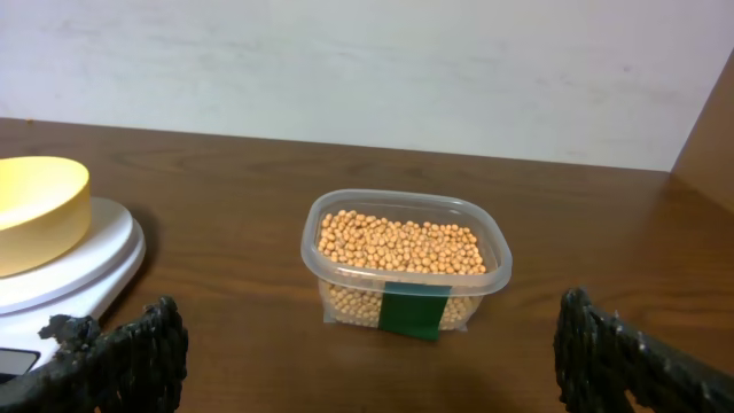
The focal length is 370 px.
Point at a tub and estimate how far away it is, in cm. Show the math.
Pixel: (404, 316)
Opposite edges: (302, 250), (510, 276)
Span in pixels = sqrt((510 - 302)**2 + (276 - 250)**2) = 210 px
True span ~ 15.0 cm
Depth = focal length * true span / span in pixels = 370 * 15.0 / 210 = 26.4 cm
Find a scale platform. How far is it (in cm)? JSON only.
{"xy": [85, 264], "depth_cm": 27.6}
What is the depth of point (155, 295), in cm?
31.3
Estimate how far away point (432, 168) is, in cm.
57.4
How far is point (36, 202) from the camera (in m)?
0.319
